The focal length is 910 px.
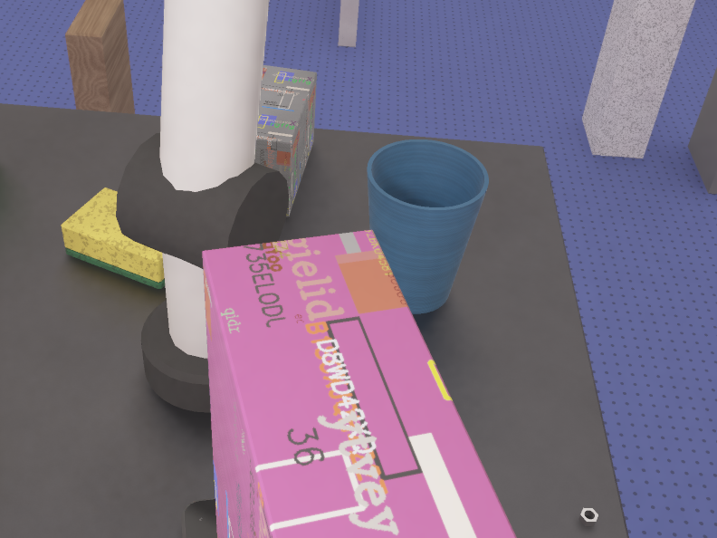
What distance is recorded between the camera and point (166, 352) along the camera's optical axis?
1.907 feet

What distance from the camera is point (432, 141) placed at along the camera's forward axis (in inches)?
25.93

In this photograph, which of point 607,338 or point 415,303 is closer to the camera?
point 415,303

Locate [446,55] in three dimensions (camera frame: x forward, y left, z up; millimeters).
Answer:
(2519, -244, 590)

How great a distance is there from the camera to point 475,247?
74.0 centimetres

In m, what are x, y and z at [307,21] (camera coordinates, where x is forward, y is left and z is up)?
(2.616, 0.147, 0.712)

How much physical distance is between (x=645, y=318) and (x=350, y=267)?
61.91 inches

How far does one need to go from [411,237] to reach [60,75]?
6.253 ft

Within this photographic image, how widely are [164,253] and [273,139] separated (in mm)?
198

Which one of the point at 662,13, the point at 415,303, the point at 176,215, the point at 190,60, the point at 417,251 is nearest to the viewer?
the point at 190,60

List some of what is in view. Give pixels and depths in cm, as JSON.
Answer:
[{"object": "nut", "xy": [588, 513], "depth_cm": 55.1}, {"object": "cup", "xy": [423, 231], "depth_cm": 61.1}]

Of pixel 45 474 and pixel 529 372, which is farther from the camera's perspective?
pixel 529 372

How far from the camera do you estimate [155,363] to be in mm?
577

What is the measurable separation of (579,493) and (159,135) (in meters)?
0.335

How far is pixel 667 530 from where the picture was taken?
140.4 cm

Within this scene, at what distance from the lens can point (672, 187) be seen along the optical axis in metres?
2.113

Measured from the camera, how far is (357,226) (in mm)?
749

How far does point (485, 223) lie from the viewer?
0.766 meters
